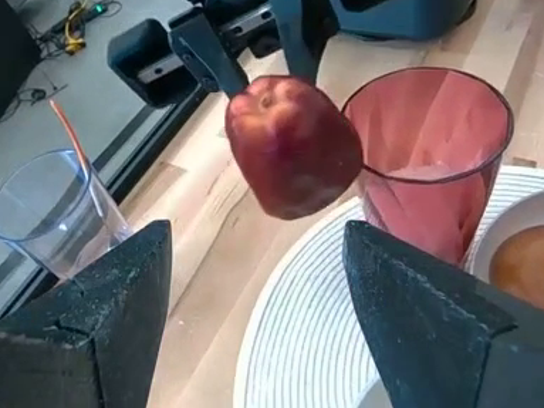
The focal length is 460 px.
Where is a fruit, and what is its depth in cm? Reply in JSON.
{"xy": [293, 138], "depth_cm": 19.5}
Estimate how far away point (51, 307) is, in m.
0.07
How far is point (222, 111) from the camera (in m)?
0.57
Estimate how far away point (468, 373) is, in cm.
6.2
